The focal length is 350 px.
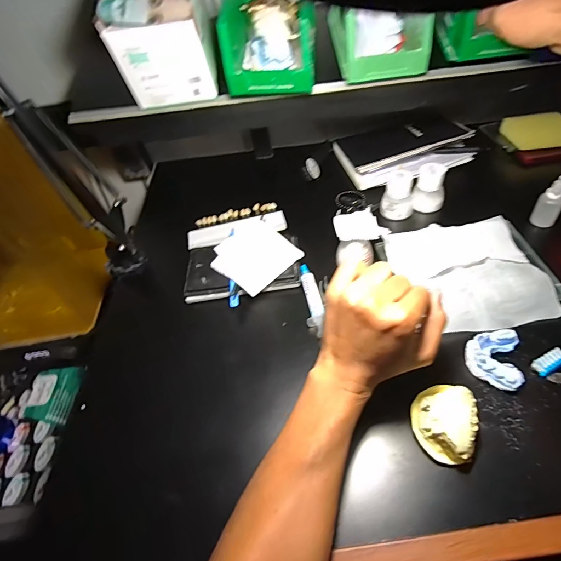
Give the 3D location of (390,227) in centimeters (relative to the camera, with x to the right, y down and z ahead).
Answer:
(18.0, -8.6, 55.0)

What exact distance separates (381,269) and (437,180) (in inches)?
11.38

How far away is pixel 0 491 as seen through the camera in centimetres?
55.6

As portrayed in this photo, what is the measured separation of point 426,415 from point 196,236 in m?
0.413

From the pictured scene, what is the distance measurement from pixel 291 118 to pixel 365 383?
572 mm

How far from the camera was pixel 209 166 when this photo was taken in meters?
0.742

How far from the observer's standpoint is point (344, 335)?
0.286 meters

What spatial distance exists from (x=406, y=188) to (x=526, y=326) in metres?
0.253

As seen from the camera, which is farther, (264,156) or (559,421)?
(264,156)

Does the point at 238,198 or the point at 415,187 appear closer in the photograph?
the point at 415,187

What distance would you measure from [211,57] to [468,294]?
43.1 centimetres

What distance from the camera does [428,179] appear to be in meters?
0.512

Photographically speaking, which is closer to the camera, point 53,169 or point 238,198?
point 53,169

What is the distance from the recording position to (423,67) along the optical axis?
16.99 inches

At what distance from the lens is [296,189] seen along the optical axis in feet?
2.413

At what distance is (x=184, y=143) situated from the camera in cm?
73.0

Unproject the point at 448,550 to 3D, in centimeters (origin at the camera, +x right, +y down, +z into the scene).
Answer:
(13.7, 21.7, 26.3)

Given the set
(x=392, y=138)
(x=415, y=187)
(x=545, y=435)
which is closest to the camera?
(x=545, y=435)

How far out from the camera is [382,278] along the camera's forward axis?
29.1 centimetres

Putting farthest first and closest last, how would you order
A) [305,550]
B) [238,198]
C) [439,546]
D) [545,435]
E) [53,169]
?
[238,198], [53,169], [545,435], [439,546], [305,550]

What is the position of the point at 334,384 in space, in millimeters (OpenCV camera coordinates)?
(47, 88, 291)

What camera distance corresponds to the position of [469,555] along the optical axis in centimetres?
25.8
